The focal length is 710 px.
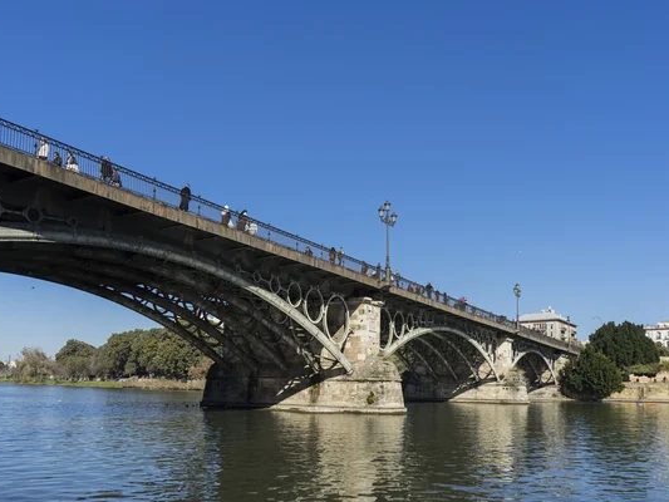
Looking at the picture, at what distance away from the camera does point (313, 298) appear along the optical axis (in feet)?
149

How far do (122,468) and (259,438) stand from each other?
861 centimetres

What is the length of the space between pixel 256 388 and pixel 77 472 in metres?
28.6

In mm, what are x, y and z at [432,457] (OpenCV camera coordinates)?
(3435, 7245, 24900)

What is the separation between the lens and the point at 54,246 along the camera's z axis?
28445 mm

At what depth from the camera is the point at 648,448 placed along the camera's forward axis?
97.8 ft

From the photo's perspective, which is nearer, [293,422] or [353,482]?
[353,482]

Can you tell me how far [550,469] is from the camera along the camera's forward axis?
22.8m

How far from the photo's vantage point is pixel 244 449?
25.3m

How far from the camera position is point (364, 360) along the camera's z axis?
4586 cm

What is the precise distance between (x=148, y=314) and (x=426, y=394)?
45.4 m

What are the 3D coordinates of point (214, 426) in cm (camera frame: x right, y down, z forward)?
(-596, 866, 3516)

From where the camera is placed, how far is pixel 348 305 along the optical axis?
47963mm

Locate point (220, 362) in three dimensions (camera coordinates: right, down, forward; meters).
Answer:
(-7.94, 7.73, 49.46)

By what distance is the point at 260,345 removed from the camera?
4362cm

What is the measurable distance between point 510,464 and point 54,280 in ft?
73.6

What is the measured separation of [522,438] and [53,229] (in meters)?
23.0

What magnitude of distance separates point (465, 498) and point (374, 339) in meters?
30.3

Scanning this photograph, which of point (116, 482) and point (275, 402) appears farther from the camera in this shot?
point (275, 402)

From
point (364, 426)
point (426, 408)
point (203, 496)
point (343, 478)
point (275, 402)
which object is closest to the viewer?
point (203, 496)

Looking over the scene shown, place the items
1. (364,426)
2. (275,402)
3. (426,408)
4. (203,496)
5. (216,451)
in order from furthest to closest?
1. (426,408)
2. (275,402)
3. (364,426)
4. (216,451)
5. (203,496)

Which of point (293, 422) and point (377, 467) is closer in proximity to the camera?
point (377, 467)

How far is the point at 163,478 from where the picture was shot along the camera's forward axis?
1933 cm
